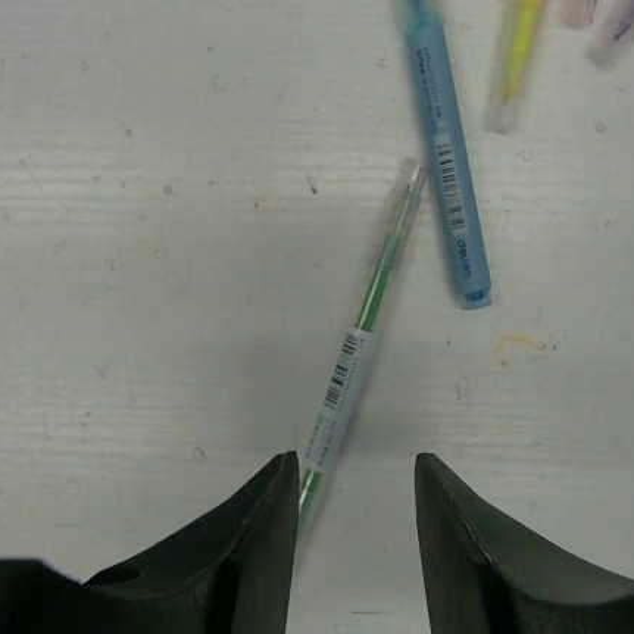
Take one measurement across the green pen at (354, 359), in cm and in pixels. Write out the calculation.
Physical span ≈ 12.6 cm
Opposite edges: (298, 528), (420, 164)
Span in pixels = √((420 − 298)² + (528 − 164)²) = 384 px
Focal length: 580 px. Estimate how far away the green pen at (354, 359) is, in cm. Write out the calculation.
Depth = focal length × physical span ÷ span in pixels = 580 × 12.6 ÷ 384 = 19.0 cm
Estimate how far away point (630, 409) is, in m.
0.196
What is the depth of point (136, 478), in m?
0.193
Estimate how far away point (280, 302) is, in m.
0.184
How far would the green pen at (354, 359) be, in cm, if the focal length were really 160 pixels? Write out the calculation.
Depth = focal length × physical span ÷ span in pixels = 160 × 12.6 ÷ 384 = 5.2 cm
